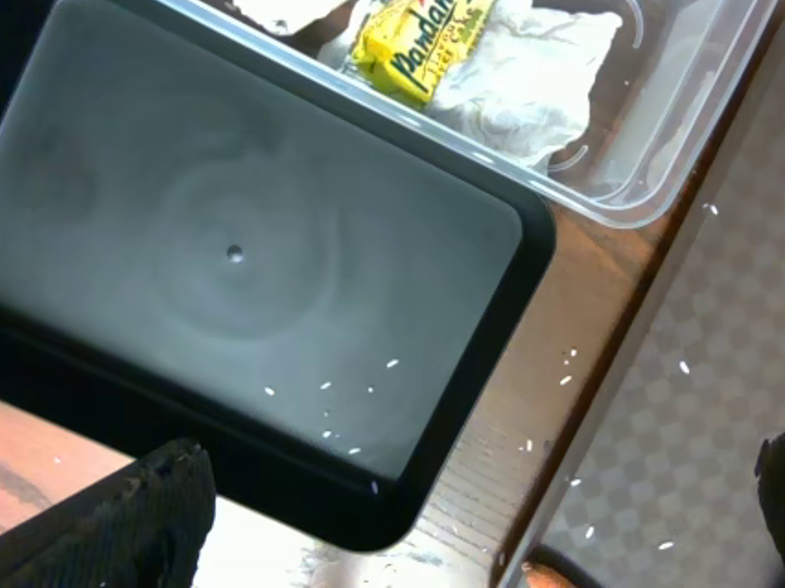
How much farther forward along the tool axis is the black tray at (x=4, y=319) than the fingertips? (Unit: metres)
0.179
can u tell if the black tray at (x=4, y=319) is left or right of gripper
left
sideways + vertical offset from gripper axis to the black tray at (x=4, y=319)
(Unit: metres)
0.237 to the left / 0.085 down
